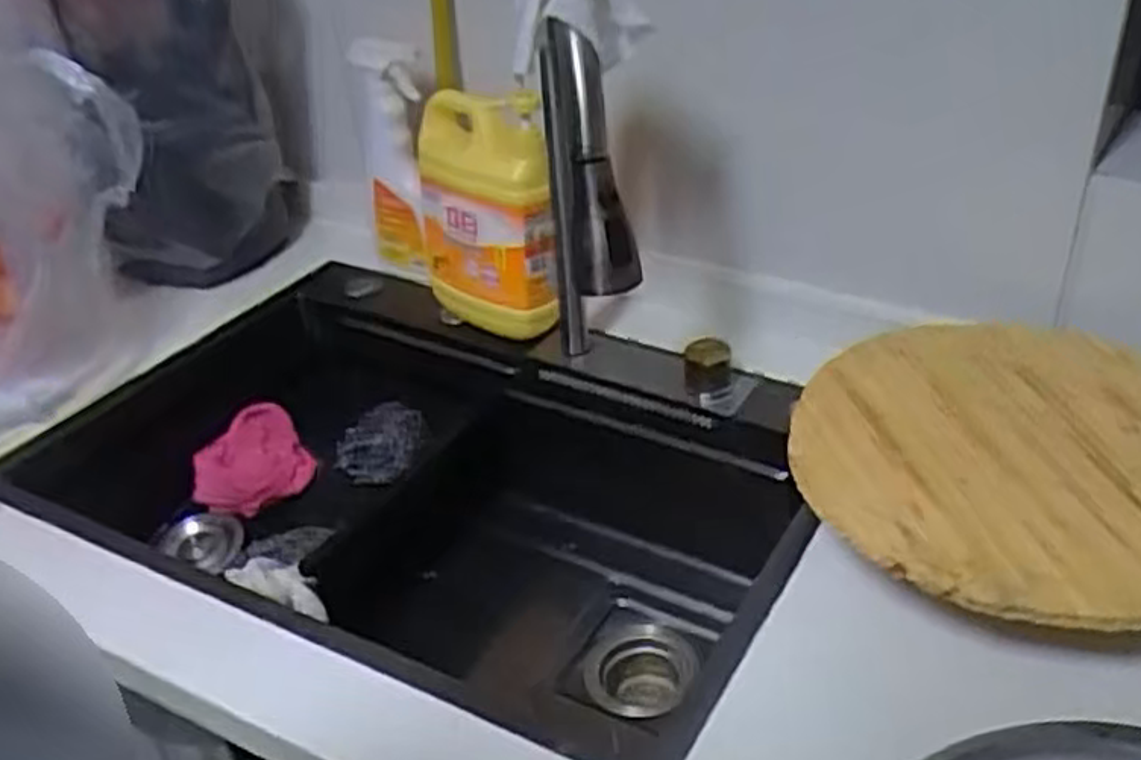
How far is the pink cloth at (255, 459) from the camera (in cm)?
102.0
